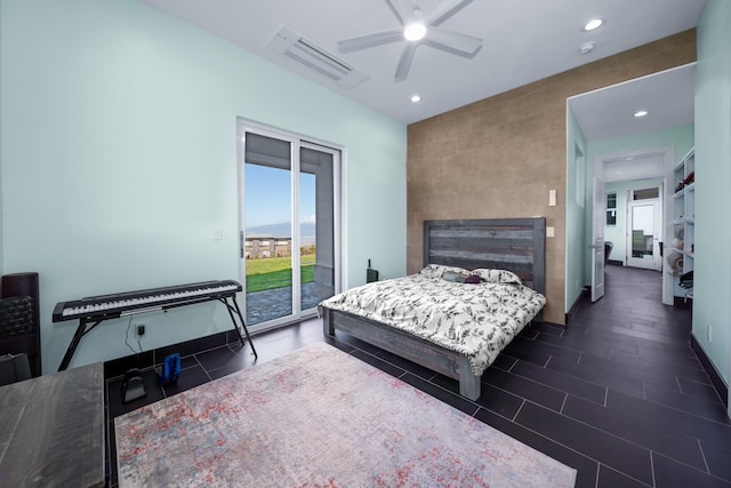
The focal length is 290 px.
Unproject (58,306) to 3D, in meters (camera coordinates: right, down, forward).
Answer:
(-2.05, 0.42, 1.91)

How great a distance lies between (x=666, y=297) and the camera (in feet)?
14.1

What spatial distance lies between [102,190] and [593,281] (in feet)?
20.3

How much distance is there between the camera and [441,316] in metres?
2.36

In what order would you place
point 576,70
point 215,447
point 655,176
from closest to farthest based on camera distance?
point 215,447, point 576,70, point 655,176

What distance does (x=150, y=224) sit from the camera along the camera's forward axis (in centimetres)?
248

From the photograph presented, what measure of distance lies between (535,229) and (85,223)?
4.54 meters

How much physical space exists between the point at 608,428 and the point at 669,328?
2573mm

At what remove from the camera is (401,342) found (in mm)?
2510

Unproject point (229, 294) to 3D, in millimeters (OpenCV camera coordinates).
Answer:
(-1203, 443, 2518)

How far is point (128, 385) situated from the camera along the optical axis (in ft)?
6.78

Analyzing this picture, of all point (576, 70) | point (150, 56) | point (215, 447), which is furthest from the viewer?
point (576, 70)

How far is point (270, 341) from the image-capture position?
304 centimetres

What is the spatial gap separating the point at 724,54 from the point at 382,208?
3566mm

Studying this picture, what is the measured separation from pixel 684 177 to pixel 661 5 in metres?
2.48

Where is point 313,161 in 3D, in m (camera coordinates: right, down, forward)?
(-0.71, -1.12, 3.90)

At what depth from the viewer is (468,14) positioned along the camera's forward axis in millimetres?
2508

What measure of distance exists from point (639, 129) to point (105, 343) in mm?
7452

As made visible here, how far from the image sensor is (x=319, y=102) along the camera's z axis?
371cm

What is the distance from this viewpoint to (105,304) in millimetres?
2008

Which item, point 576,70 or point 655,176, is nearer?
point 576,70

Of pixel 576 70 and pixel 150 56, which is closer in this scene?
pixel 150 56

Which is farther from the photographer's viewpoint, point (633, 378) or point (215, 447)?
point (633, 378)
